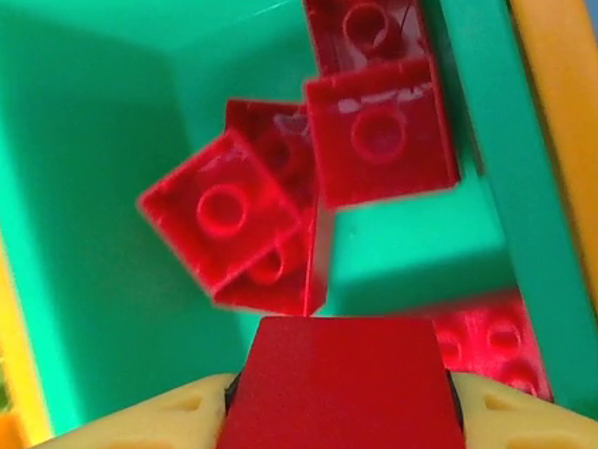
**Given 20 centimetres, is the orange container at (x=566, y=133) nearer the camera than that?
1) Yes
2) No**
1) Yes

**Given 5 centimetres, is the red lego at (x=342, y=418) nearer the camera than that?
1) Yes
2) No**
2) No

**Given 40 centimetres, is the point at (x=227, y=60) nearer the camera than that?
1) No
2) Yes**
2) Yes

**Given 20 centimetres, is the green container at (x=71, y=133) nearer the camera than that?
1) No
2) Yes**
2) Yes

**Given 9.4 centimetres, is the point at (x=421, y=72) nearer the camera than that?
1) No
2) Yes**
1) No

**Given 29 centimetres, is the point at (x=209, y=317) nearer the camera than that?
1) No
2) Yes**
2) Yes

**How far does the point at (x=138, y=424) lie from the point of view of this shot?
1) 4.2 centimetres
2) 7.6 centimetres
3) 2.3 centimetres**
2) 7.6 centimetres

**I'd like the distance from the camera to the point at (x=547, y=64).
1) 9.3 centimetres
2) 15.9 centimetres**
1) 9.3 centimetres

